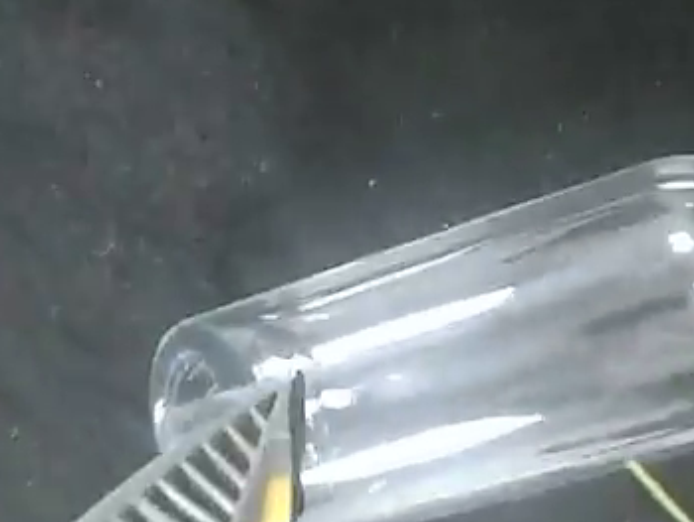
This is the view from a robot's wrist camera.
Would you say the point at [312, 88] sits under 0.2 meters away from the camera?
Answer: yes
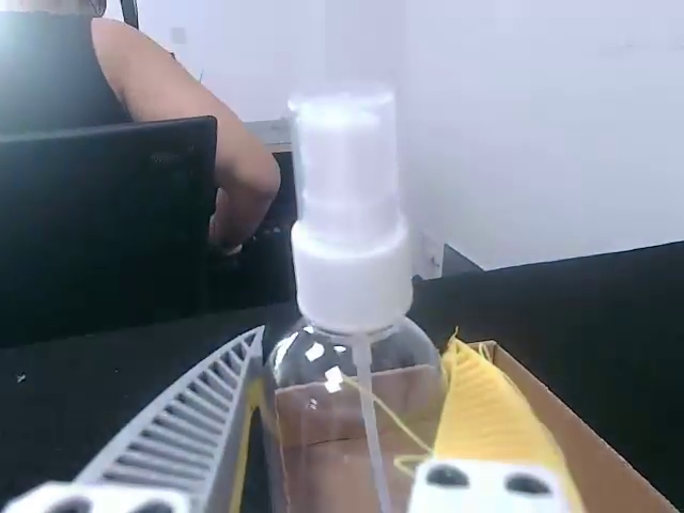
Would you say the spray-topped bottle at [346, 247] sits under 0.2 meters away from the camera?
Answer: yes
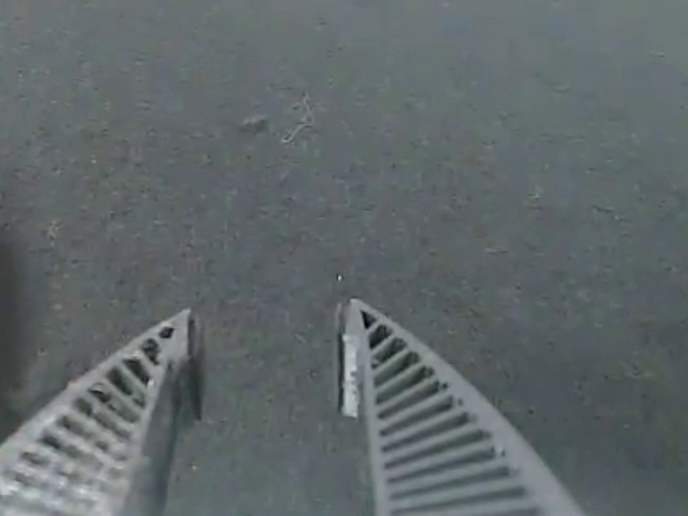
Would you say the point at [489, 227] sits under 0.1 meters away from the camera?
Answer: no
